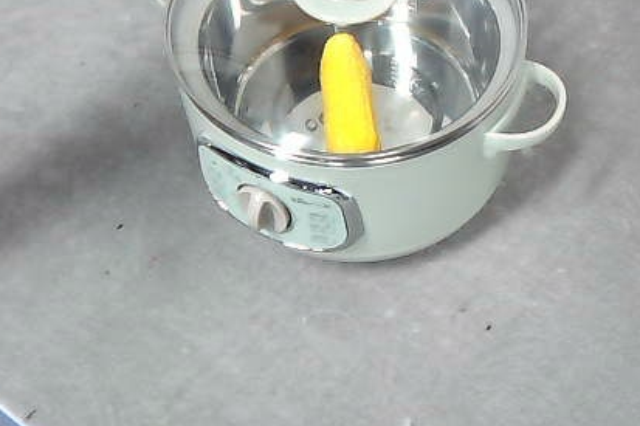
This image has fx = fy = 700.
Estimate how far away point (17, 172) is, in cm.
57.5
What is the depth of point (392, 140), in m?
0.560
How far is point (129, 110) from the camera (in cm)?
60.5
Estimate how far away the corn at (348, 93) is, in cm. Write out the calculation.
True span ≈ 3.8 cm
Endpoints: (323, 97), (372, 90)
Span in the image = √((372 − 323)² + (97 − 90)²) = 49 px
Distance from the camera = focal length × true span ÷ span in the image = 700 × 3.8 ÷ 49 = 54.3 cm
